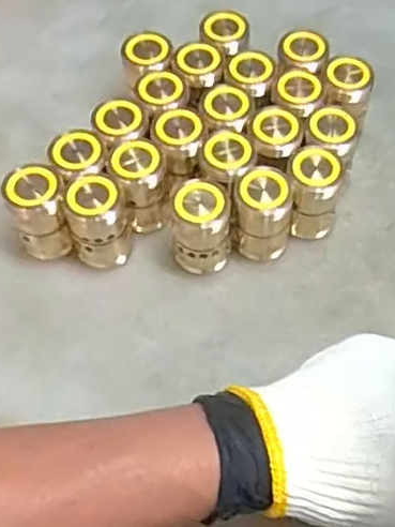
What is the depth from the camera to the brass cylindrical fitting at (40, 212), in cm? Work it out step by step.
Edges: (23, 165), (54, 259)
Real size across the view ~ 6.7 cm
Apparent size = sqrt((54 - 23)**2 + (259 - 165)**2) = 99 px
Focal length ~ 660 px
Depth = focal length * real size / apparent size = 660 * 6.7 / 99 = 44.7 cm
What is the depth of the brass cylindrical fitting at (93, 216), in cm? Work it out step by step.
Edges: (85, 175), (114, 268)
Real size across the view ~ 6.5 cm
Apparent size = sqrt((114 - 85)**2 + (268 - 175)**2) = 97 px
Depth = focal length * real size / apparent size = 660 * 6.5 / 97 = 44.2 cm
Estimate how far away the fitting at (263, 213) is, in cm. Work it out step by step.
Edges: (263, 165), (263, 262)
Real size across the view ~ 6.6 cm
Apparent size = 262 - 165 = 97 px
Depth = focal length * real size / apparent size = 660 * 6.6 / 97 = 44.9 cm
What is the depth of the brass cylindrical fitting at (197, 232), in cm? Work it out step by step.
Edges: (199, 178), (201, 274)
Real size across the view ~ 6.5 cm
Apparent size = sqrt((201 - 199)**2 + (274 - 178)**2) = 96 px
Depth = focal length * real size / apparent size = 660 * 6.5 / 96 = 44.7 cm
